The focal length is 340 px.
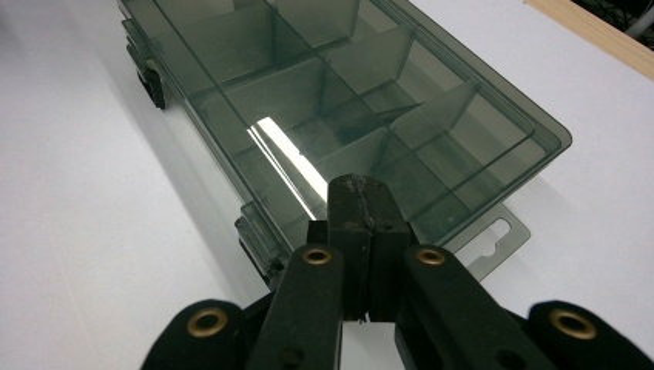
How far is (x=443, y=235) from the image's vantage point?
0.12m

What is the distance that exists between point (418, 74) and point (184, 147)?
0.14m

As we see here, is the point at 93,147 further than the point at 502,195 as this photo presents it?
Yes

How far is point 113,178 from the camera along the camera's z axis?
0.530 feet

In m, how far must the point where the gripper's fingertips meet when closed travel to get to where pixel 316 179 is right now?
0.01

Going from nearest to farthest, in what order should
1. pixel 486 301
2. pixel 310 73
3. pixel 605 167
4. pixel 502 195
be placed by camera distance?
pixel 486 301, pixel 502 195, pixel 310 73, pixel 605 167

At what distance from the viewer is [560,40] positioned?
26.7cm

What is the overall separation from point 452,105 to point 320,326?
0.488 feet

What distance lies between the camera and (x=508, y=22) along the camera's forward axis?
27.3 cm

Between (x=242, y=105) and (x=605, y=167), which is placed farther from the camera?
(x=605, y=167)

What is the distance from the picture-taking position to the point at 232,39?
7.03 inches

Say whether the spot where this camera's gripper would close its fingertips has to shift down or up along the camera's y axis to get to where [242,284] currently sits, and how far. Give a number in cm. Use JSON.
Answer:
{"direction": "down", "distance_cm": 3.6}

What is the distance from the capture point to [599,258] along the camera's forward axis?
0.559 feet

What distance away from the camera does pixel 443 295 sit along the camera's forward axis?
0.06 meters

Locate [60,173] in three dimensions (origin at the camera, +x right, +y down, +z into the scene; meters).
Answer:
(-0.127, -0.005, 0.159)

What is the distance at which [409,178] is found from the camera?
133 millimetres

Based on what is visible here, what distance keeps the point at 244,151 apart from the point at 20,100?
146 mm

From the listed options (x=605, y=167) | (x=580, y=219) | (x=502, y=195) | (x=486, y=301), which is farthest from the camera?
(x=605, y=167)

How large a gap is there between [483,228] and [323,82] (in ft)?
0.32

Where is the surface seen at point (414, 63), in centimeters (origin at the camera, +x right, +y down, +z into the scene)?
(5.3, -7.2, 20.1)

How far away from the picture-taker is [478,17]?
0.890ft

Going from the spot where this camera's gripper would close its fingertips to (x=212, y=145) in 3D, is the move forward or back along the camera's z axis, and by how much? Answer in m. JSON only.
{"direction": "forward", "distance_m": 0.025}

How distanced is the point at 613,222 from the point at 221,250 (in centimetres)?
20.7

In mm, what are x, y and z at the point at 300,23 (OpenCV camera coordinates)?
(-16, -96, 200)

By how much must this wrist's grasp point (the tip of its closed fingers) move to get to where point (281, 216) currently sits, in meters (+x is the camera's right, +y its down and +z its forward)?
(-0.024, 0.004, 0.001)

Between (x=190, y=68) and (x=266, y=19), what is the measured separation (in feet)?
0.20

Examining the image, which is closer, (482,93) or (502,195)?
(502,195)
